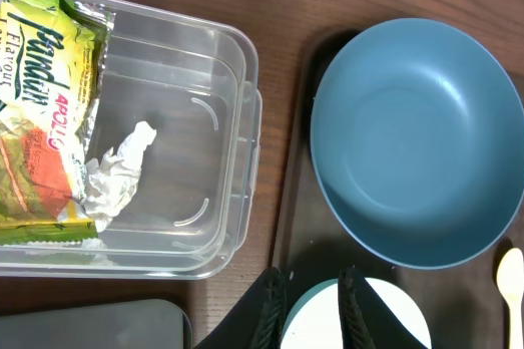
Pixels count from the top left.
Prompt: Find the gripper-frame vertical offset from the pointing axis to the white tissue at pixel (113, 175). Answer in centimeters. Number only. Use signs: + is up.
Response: -2.3

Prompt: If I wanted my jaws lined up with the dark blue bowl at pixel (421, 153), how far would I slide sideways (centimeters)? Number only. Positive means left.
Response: -10.9

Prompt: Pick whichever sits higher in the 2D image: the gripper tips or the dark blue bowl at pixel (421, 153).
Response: the dark blue bowl at pixel (421, 153)

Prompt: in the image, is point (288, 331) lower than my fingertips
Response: yes

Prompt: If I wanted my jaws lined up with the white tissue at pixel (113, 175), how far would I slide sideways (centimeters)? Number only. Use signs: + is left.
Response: 12.6

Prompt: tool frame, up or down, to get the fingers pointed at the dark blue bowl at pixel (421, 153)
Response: down

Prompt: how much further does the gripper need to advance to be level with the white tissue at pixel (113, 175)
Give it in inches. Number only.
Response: 4.5

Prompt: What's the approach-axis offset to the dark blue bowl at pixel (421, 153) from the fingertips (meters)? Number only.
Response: 0.218

